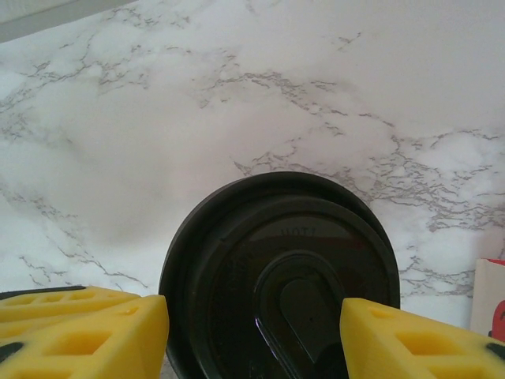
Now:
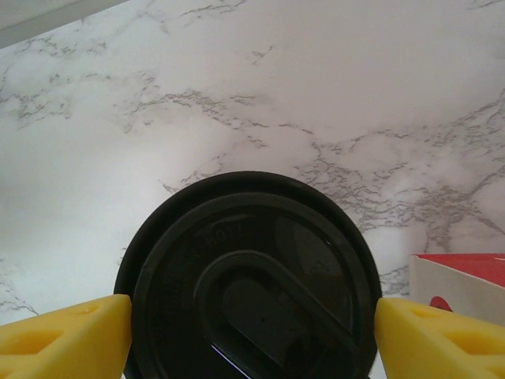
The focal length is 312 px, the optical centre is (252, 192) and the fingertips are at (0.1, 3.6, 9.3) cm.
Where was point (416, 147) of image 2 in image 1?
[503, 150]
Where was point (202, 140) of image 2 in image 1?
[278, 122]
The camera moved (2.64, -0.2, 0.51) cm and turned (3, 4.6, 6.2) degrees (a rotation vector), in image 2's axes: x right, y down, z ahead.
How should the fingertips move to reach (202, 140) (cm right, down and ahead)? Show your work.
Match in image 1: (278, 122)
Lens distortion: small
Corrected for the turn = (278, 122) rotated by (-3, -4.6, -6.2) degrees = (246, 138)
Disparity in x = 246 - 202 = 44 px
Pixels from centre = 246 - 252 = -6 px
Depth = (focal length * move right - pixels from centre * move ahead) / disparity = (312 * 2.64 - (-6) * 0.51) / 44 = (823.68 - (-3.06)) / 44 = 826.74 / 44 = 18.8 cm
Right of the camera = (x - centre x) * depth / focal length = (202 - 252) * 18.8 / 312 = -3.0 cm
Down from the camera = (y - centre y) * depth / focal length = (140 - 192) * 18.8 / 312 = -3.1 cm
Offset = (right, down, depth) - fingertips = (-3.0, -3.1, 18.8) - (0.1, 3.6, 9.3) = (-3.1, -6.7, 9.5) cm
Between the fingers? no
